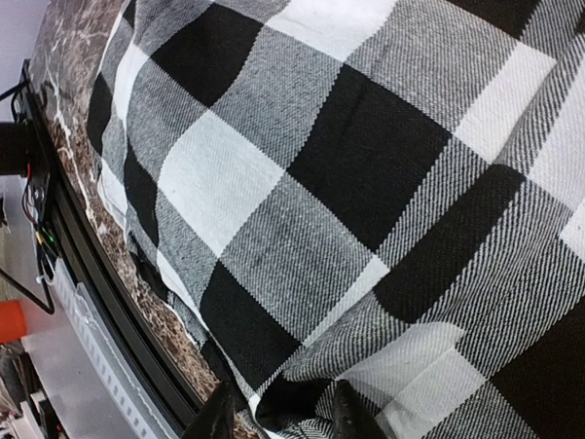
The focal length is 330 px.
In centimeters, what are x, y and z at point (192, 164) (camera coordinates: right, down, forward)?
(-3.9, -2.2, 12.5)

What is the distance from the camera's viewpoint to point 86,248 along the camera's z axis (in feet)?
0.750

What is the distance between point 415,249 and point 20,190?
0.499 metres

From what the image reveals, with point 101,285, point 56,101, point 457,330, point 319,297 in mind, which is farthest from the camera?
point 56,101

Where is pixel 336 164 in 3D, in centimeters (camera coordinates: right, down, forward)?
(1.3, -1.6, 9.7)

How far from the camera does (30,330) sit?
42.2 cm

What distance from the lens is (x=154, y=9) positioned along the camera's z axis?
13.6 centimetres

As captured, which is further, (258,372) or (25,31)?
(25,31)

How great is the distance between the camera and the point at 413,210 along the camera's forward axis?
0.084 m

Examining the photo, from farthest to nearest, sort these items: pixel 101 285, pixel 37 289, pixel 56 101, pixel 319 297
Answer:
pixel 37 289, pixel 56 101, pixel 101 285, pixel 319 297

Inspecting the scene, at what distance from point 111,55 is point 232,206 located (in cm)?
13.9

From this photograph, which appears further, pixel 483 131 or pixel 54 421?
pixel 54 421

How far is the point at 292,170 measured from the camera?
103 millimetres

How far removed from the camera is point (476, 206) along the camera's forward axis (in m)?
0.074

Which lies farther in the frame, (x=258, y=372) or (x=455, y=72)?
(x=258, y=372)

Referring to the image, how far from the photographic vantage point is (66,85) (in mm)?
246

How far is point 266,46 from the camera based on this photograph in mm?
112

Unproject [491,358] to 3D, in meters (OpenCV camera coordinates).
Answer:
(0.051, 0.035, 0.070)

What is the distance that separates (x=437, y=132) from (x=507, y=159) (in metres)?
0.021

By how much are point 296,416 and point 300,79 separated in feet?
0.379

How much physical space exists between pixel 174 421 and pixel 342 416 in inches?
6.53

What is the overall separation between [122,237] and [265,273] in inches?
5.15

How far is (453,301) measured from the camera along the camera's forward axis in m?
0.075
